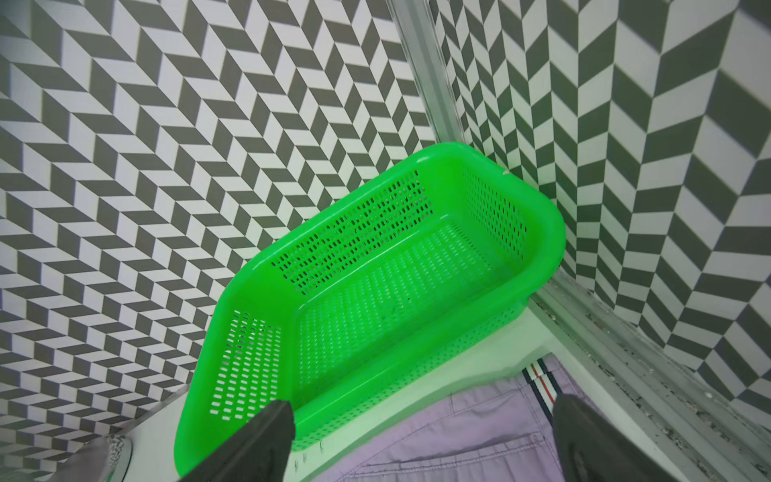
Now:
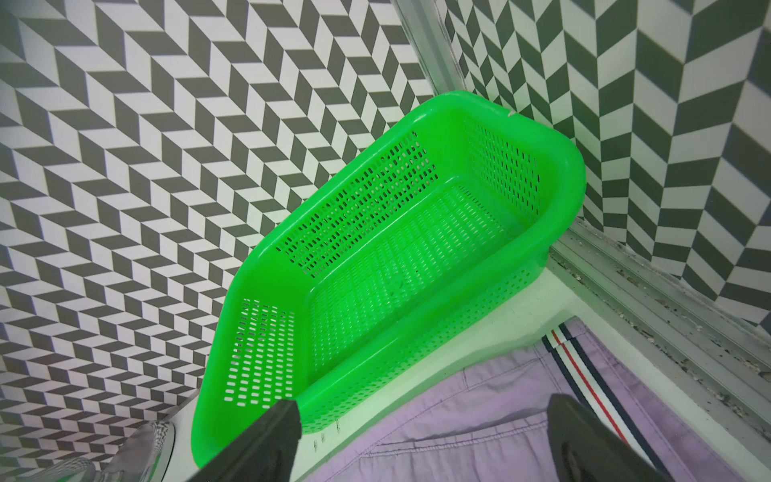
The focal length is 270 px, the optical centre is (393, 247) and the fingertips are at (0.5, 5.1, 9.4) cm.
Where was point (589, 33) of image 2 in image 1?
[572, 124]
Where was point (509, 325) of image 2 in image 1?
[493, 356]
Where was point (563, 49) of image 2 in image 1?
[551, 130]
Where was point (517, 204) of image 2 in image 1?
[505, 248]
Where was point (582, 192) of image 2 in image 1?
[563, 248]
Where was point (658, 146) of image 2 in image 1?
[622, 219]
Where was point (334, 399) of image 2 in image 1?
[326, 418]
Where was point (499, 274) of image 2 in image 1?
[491, 310]
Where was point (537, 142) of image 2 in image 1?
[526, 202]
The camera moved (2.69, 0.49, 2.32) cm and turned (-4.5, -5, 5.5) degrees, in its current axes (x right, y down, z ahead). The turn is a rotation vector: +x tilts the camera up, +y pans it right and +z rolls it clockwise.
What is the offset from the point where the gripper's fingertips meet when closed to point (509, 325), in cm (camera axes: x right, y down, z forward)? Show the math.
Same point in image 1: (493, 356)
Lens distortion: small
With the camera's turn undone = (493, 356) rotated by (4.5, 5, -5.5) degrees = (527, 325)
Disparity in x = 527 − 509 = 18 px
Pixels from centre = 527 − 393 = 134 px
Depth = (focal length × move right − pixels from centre × move ahead) ÷ disparity = (270 × 2.69 − 134 × 2.32) ÷ 18 = (726.3 − 310.88) ÷ 18 = 415.42 ÷ 18 = 23.1 cm
Right of the camera ≈ 9.9 cm
Down from the camera ≈ 6.2 cm
From the fingertips = (right, down, depth) − fingertips = (9.9, 6.2, 23.1) − (0.5, 5.1, 9.4) = (9.4, 1.1, 13.7) cm
Between the fingers? no
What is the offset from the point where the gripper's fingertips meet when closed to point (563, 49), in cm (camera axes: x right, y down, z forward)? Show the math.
Same point in image 1: (551, 130)
Lens distortion: small, but non-square pixels can throw off triangulation
Depth by eye ≈ 19.6 cm
Right of the camera ≈ 12.3 cm
Down from the camera ≈ -13.4 cm
From the fingertips = (right, down, depth) − fingertips = (12.3, -13.4, 19.6) − (0.5, 5.1, 9.4) = (11.8, -18.5, 10.2) cm
Between the fingers? no
